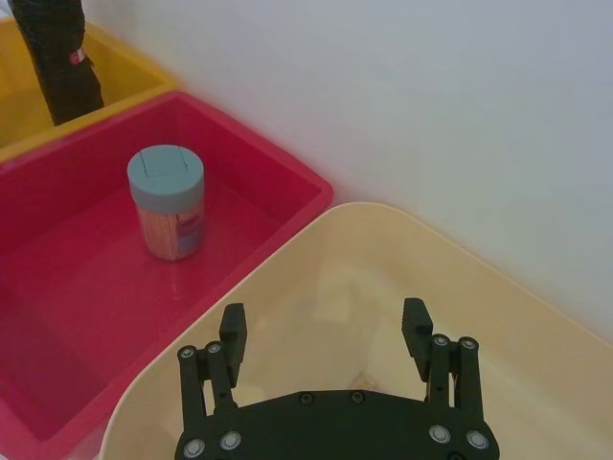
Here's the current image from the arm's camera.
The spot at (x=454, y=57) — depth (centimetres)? 21.2
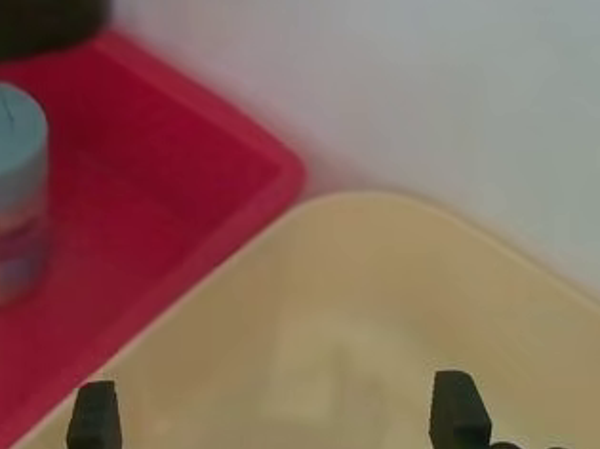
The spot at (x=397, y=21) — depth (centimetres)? 26.5
